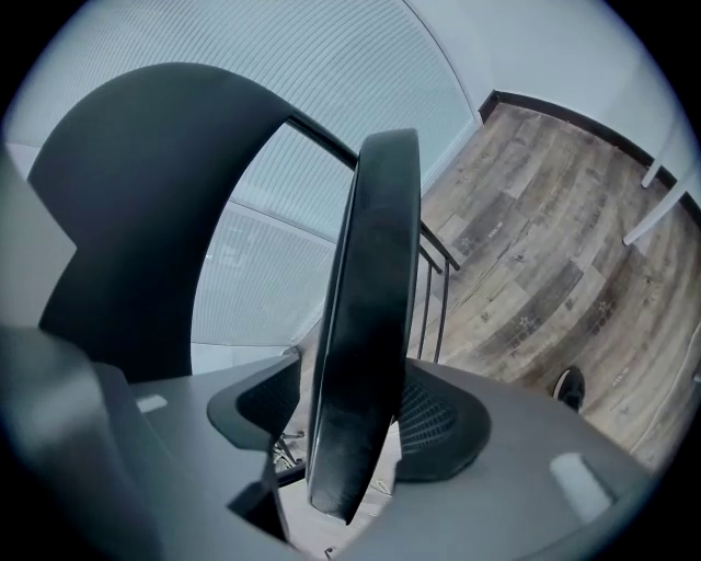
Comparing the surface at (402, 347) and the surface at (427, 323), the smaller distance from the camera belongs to the surface at (402, 347).
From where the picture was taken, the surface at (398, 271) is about 87 millimetres away.
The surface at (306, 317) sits 1255 millimetres from the camera.
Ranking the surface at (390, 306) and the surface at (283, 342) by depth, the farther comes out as the surface at (283, 342).
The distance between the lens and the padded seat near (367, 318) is 84 millimetres.
